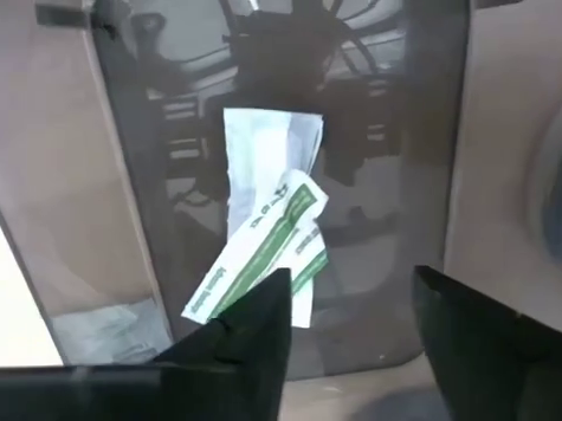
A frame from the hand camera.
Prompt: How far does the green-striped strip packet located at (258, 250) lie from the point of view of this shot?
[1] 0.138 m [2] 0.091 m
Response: [1]

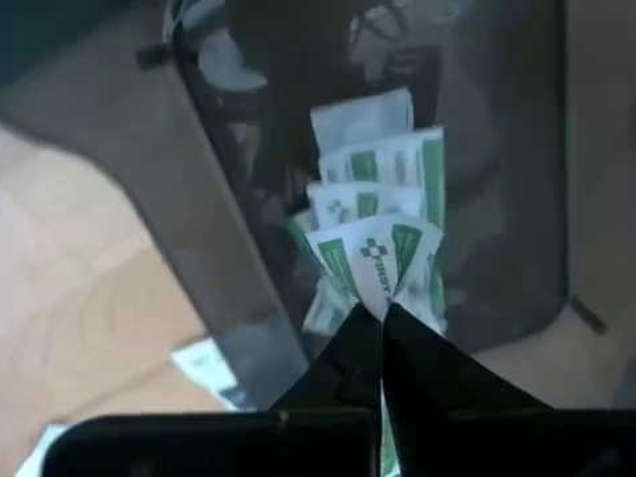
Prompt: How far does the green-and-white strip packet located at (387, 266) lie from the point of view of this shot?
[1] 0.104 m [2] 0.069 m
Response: [1]

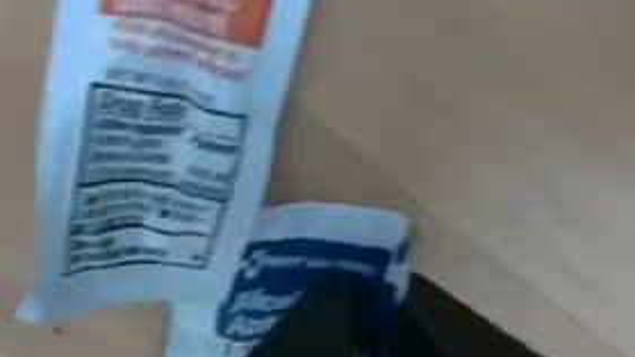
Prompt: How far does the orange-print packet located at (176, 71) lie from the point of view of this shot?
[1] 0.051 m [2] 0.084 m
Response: [2]

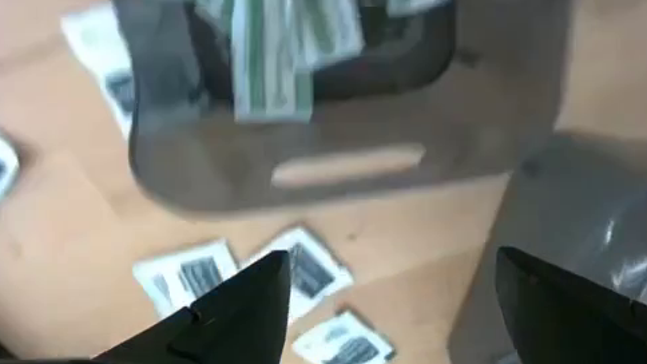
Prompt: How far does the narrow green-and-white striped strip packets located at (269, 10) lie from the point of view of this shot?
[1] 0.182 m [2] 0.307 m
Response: [1]

